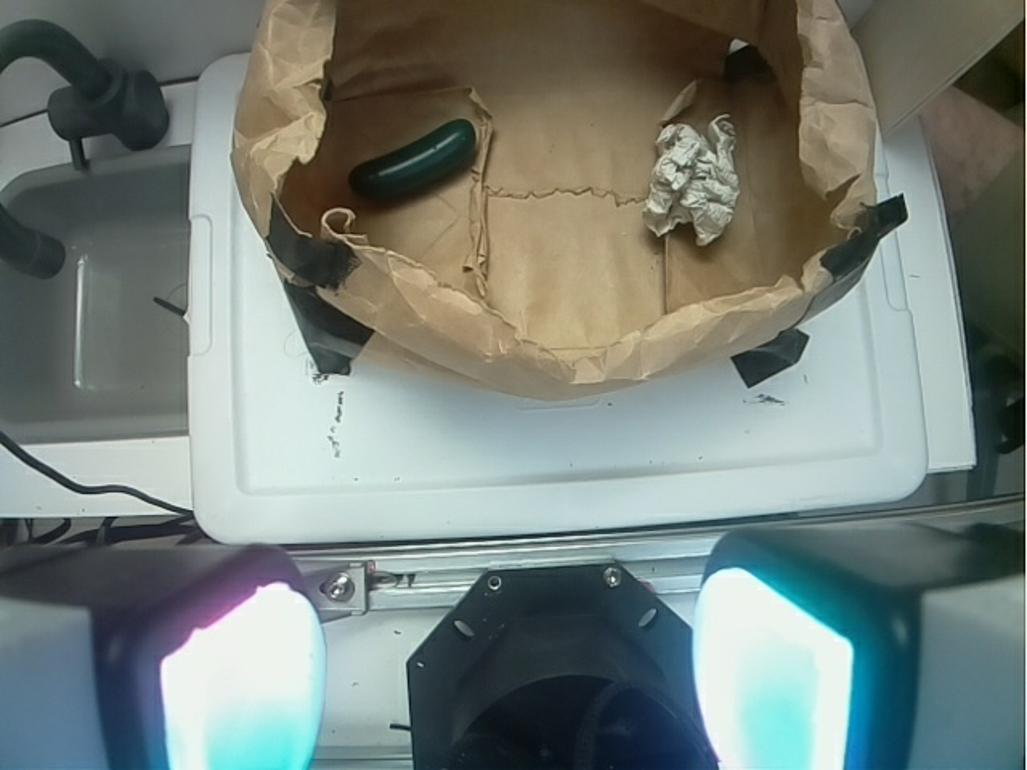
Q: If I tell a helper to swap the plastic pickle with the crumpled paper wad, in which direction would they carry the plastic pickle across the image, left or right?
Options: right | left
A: right
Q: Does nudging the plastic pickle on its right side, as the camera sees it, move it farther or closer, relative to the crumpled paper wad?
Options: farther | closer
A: farther
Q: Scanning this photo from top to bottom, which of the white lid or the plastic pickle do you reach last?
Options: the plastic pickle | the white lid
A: the white lid
